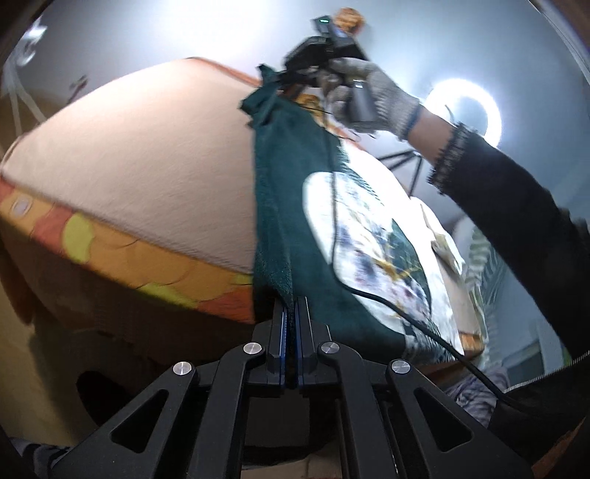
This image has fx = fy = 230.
depth reading for the surface at x=326, y=361	2.9in
pixel of the green garment	x=295, y=228
